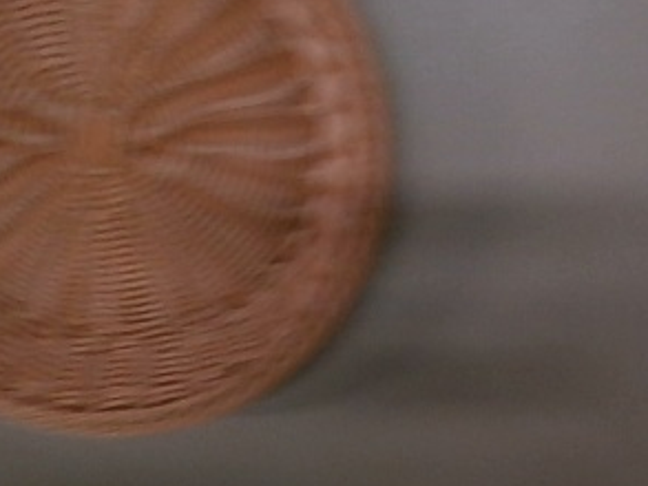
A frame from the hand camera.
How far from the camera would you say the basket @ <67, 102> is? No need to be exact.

47 cm.

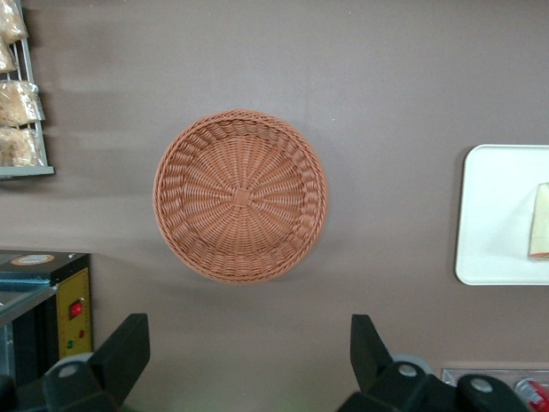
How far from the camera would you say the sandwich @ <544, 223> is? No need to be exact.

63 cm.

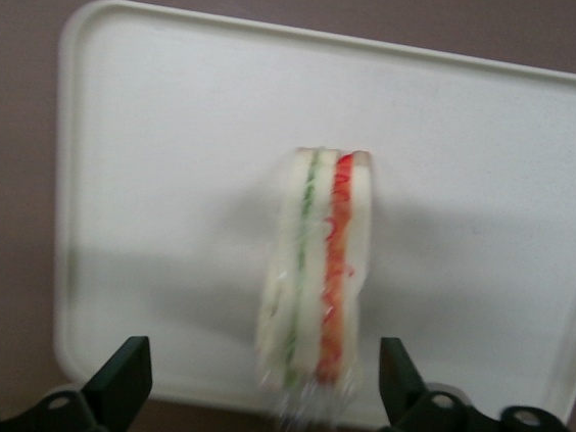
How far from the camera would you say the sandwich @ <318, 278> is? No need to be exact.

23 cm.

